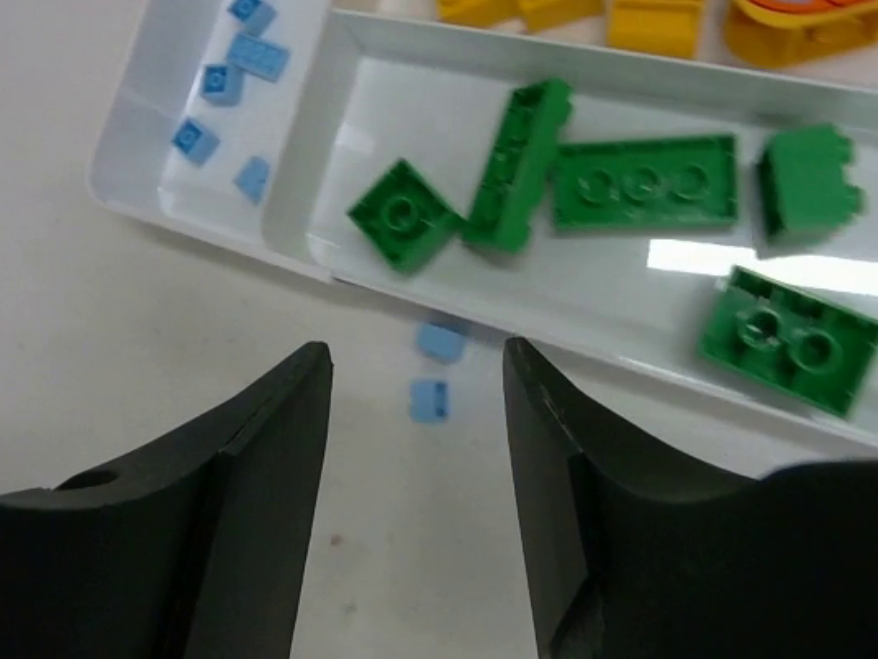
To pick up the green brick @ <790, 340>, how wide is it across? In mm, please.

31 millimeters

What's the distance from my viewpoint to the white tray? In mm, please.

283 millimeters

